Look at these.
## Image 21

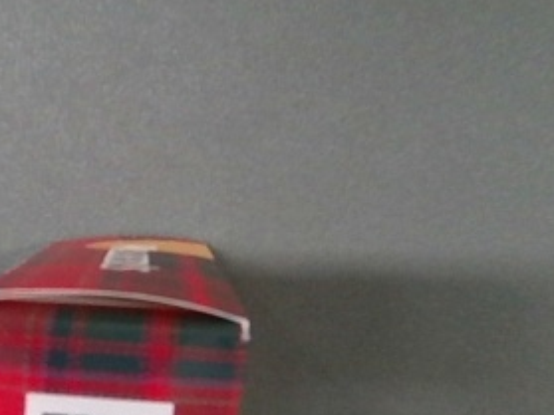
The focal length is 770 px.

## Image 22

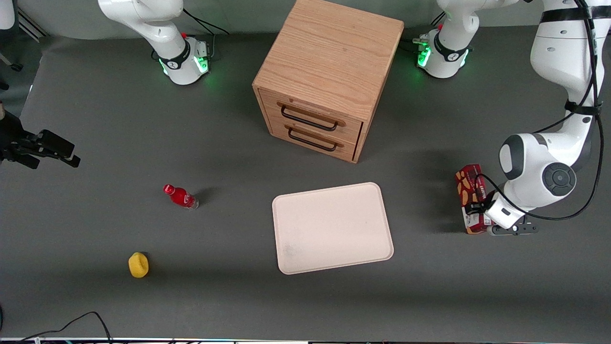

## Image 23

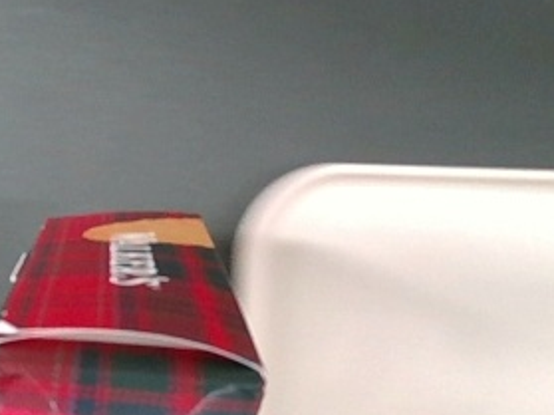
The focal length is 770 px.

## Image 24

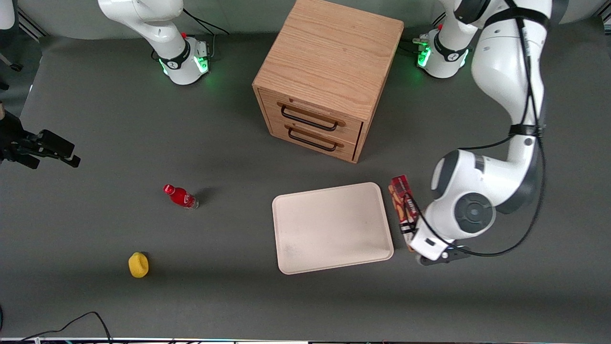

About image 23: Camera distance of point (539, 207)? Depth: 30.1 cm.
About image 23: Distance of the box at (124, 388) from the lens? The camera is 9.9 cm from the box at (124, 388).
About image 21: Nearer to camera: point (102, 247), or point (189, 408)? Point (189, 408) is closer.
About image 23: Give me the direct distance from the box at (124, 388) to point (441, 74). About 22.1 cm apart.
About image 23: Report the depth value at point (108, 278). It's about 12.2 cm away.
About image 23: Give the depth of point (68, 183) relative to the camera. Depth: 28.0 cm.
